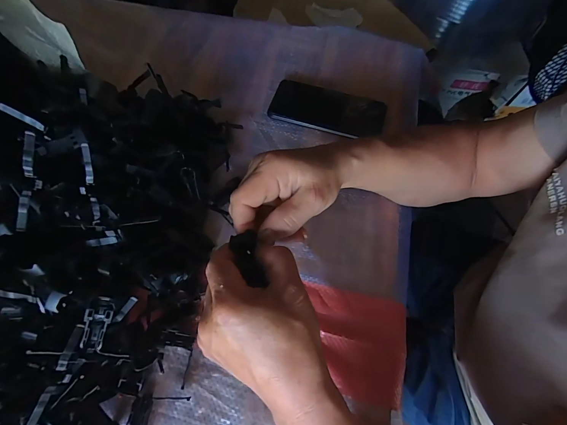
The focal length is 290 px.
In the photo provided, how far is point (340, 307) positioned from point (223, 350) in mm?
161

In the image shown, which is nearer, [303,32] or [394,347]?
[394,347]

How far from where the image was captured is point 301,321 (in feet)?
0.64

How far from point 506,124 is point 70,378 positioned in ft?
1.57

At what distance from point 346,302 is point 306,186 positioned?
0.492 feet

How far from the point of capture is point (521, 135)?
28.3cm

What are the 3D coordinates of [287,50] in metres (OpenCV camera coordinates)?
(0.007, -0.267, 0.484)

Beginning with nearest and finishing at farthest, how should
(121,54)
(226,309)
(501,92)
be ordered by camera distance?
1. (226,309)
2. (121,54)
3. (501,92)

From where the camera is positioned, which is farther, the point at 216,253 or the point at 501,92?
the point at 501,92

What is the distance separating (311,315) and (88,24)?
584mm

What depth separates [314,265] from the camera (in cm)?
33.5

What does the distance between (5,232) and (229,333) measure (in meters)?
0.22

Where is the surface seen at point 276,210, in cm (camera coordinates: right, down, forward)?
(-0.5, -0.2, 24.1)

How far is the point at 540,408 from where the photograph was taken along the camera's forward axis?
237 mm

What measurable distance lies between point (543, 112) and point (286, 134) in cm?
27.8

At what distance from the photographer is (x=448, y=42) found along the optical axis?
2.677 feet

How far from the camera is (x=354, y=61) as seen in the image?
1.570ft

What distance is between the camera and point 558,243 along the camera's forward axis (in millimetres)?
235

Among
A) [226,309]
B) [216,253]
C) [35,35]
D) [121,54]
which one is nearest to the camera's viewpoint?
[226,309]

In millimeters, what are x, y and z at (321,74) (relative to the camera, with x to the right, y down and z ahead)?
(61, -219, 467)

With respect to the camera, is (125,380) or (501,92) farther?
(501,92)

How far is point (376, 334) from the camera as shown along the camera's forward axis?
0.31m

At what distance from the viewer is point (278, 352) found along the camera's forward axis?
0.18 meters
